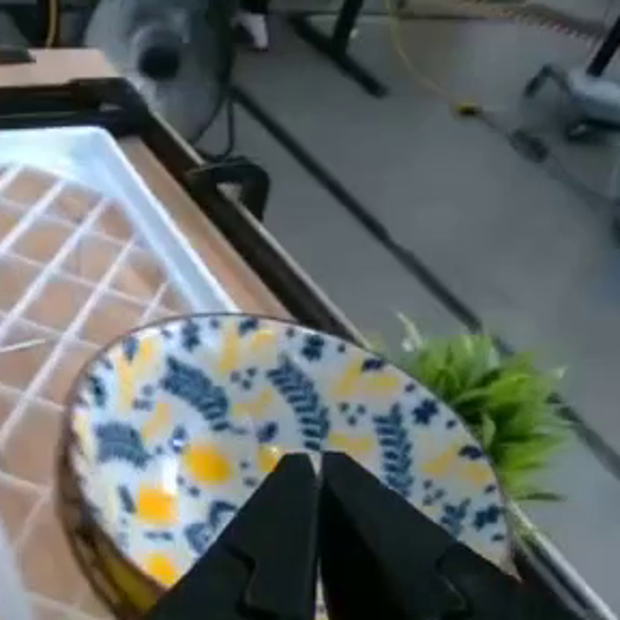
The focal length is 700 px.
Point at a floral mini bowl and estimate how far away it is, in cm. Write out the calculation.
Pixel: (215, 391)
Edges: (62, 479), (464, 426)
Size in the image = √((464 - 62)² + (479 - 426)²) = 405 px
Physical size ≈ 11.6 cm
Depth = focal length · physical size / size in the image = 700 · 11.6 / 405 = 20.0 cm
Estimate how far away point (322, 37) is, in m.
3.541
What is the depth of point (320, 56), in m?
3.428
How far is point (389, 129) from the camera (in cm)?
307.8
